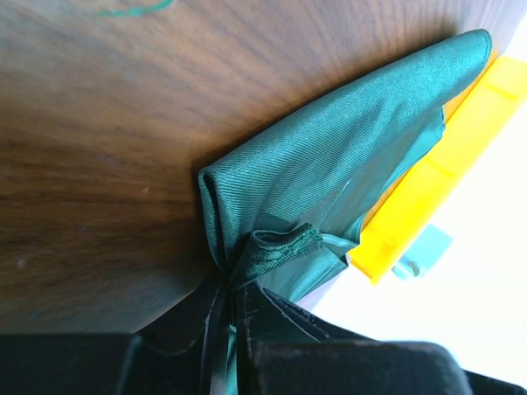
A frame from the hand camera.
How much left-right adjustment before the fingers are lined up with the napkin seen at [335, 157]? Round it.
4 centimetres right
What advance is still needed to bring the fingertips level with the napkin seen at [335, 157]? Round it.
approx. 2 centimetres
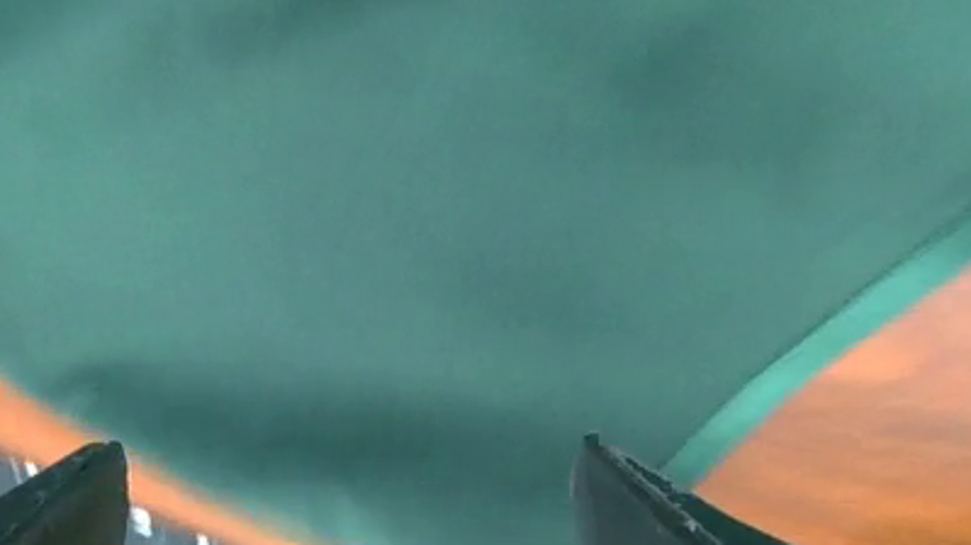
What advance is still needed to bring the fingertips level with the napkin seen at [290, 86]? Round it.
approx. 9 centimetres
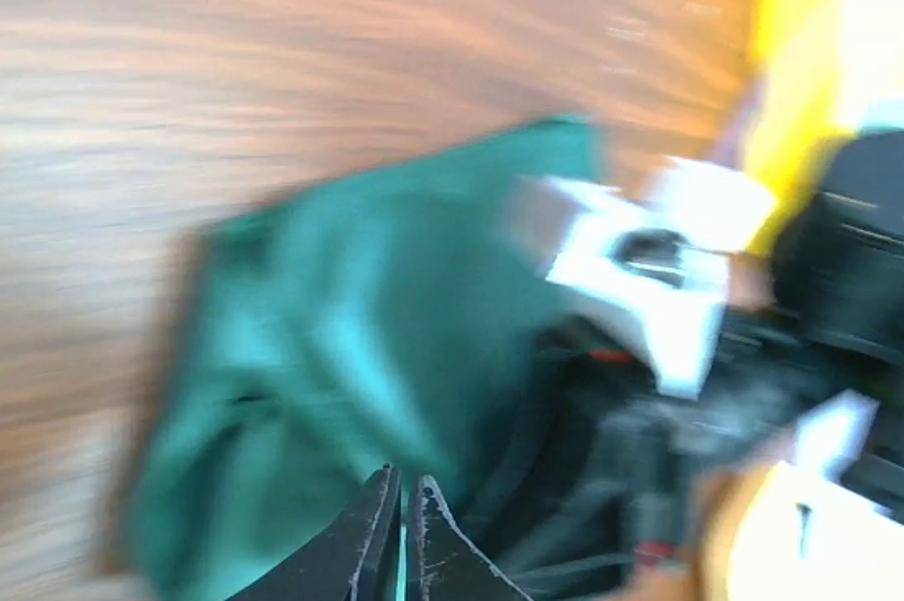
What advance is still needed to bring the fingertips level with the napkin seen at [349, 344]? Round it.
approx. 8 centimetres
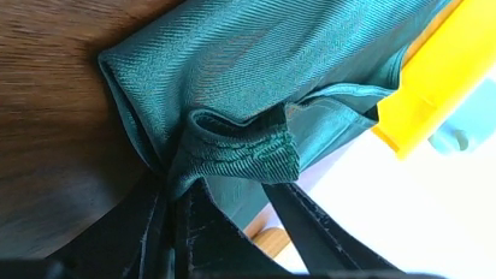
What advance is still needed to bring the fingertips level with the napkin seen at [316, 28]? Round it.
approx. 2 centimetres
